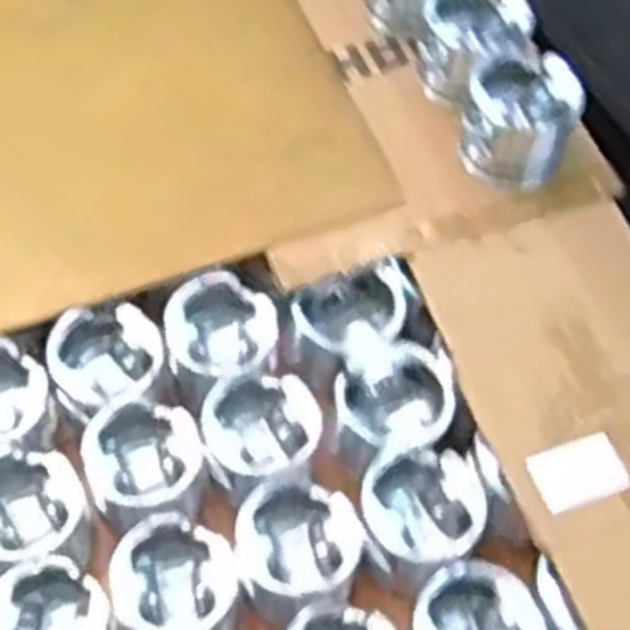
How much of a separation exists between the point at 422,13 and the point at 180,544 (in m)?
0.635

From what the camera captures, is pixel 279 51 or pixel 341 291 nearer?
pixel 341 291

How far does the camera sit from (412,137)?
1330 millimetres

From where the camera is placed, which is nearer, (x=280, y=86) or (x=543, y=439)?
(x=543, y=439)

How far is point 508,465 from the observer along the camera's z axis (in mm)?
1124

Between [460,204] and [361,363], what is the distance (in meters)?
0.229

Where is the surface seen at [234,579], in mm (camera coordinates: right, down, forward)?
(-72, 239, 1062)

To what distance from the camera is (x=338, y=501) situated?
1102 millimetres

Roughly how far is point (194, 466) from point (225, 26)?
1.808 feet

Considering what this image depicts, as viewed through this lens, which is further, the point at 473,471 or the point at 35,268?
the point at 35,268

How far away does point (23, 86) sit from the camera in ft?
4.502

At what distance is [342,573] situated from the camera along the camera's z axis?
1.070 metres

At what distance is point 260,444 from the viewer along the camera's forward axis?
1.160 m

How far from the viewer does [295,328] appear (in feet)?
3.980

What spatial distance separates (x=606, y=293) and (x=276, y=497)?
14.78 inches

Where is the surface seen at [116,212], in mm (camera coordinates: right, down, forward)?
(-222, -115, 1327)

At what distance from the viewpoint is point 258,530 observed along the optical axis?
42.48 inches

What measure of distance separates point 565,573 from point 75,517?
0.449 m

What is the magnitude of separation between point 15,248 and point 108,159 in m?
0.148

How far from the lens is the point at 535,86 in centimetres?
125.7

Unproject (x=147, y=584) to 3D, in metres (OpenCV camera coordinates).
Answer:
(-0.155, 0.250, 1.083)
